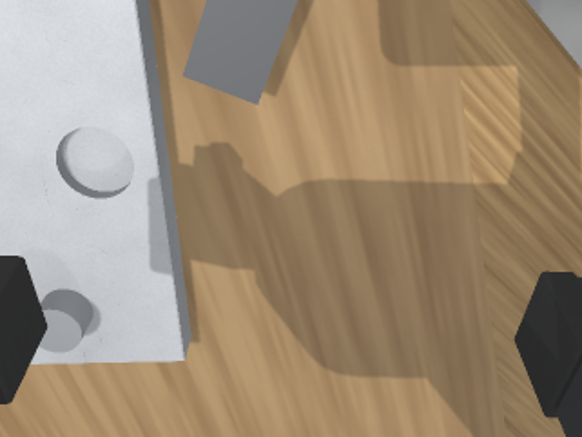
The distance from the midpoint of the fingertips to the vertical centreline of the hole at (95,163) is 61 mm.
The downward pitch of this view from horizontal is 62°.
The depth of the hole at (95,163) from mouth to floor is 5 mm.
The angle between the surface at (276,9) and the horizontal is 0°.
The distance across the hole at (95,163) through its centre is 24 mm.
